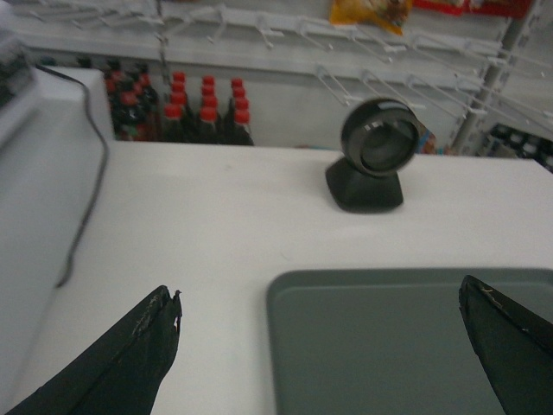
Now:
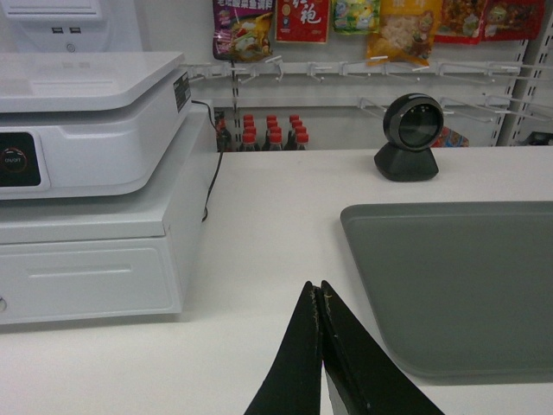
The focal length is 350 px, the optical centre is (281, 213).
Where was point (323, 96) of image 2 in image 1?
[275, 58]
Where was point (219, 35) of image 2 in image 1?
out of view
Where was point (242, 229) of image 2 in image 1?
[119, 304]
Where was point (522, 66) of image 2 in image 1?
[500, 50]
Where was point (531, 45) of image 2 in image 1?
[515, 25]
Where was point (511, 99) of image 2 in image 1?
[482, 87]
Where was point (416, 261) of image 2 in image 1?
[365, 383]
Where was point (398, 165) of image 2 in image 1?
[355, 192]
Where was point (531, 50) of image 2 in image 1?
[513, 30]
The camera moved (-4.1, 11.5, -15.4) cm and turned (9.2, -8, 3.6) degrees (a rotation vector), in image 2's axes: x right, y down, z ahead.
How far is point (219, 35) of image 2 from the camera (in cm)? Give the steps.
In image 1: out of view, so can't triangulate
Estimated depth ≈ 98.5 cm
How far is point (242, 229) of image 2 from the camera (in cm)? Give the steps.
In image 1: (119, 304)
Lens distortion: small
Corrected for the turn = (119, 304) rotated by (-9.2, 8, -3.6) degrees = (175, 369)
Parallax in y = 369 - 229 = 140 px
Pixels from centre = 369 - 213 = 156 px
Depth = (focal length * move down - pixels from centre * move ahead) / parallax = (350 * 11.5 - 156 * (-15.4)) / 140 = (4025 - (-2402.4)) / 140 = 6427.4 / 140 = 45.9 cm
